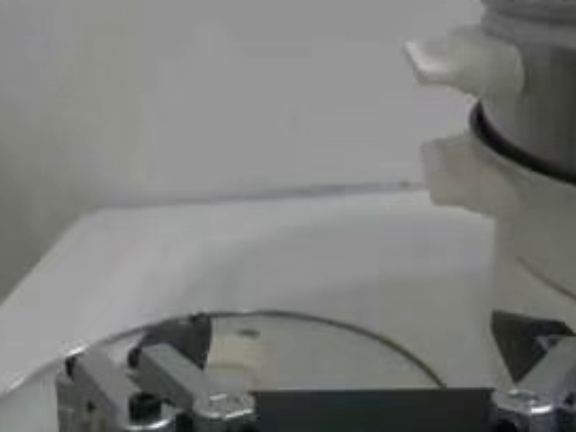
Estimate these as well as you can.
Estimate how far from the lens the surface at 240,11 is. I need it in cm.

64.7 cm

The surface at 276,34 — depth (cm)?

65.2 cm

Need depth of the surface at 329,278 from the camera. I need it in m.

0.548 m

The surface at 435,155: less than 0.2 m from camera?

no

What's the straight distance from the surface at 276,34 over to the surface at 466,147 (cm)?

34.4 cm

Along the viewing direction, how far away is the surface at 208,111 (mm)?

689 mm

